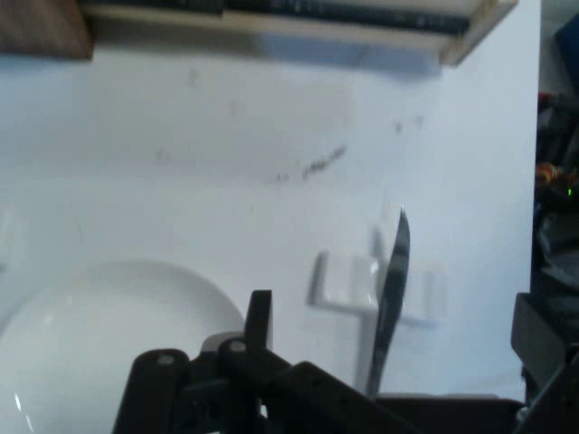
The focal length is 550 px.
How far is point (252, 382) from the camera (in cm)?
11.7
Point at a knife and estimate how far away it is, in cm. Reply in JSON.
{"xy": [394, 284], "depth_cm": 42.7}
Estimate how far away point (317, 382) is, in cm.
11.1
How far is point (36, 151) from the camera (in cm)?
42.5
